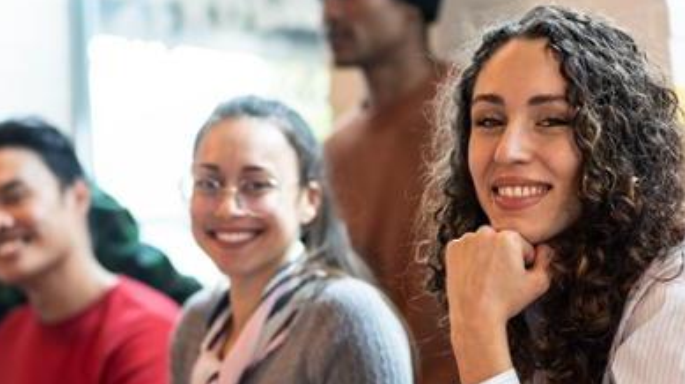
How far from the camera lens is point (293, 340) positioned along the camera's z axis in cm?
201

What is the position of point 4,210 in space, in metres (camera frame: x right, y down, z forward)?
(-0.61, 0.03, 2.71)

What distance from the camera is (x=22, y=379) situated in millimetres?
2713

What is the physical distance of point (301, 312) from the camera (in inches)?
79.5

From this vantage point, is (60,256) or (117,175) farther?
(117,175)

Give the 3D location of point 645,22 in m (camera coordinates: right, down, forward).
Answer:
(0.46, -0.26, 2.31)

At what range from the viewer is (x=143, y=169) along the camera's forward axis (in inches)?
151

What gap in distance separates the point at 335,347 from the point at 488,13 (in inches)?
36.4

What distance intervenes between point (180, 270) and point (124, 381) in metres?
0.63

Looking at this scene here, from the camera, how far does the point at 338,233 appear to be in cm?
222

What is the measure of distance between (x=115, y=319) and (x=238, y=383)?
0.58m

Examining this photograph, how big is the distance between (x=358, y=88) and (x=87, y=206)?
634mm

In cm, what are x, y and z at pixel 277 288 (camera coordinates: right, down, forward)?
(-9, 13, 207)

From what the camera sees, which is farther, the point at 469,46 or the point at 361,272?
the point at 361,272

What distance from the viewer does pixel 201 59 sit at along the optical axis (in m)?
5.17

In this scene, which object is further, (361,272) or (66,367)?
(66,367)

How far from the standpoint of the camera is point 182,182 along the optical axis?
7.65ft

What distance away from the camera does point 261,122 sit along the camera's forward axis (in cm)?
215

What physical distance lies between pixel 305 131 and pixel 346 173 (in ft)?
2.23

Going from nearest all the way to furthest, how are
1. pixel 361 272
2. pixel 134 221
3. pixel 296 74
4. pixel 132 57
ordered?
pixel 361 272 < pixel 134 221 < pixel 132 57 < pixel 296 74

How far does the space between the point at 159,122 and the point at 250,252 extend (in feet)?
6.59

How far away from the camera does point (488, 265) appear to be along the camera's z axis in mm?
1470

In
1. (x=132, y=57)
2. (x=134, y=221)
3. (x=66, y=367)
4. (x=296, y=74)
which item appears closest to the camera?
(x=66, y=367)
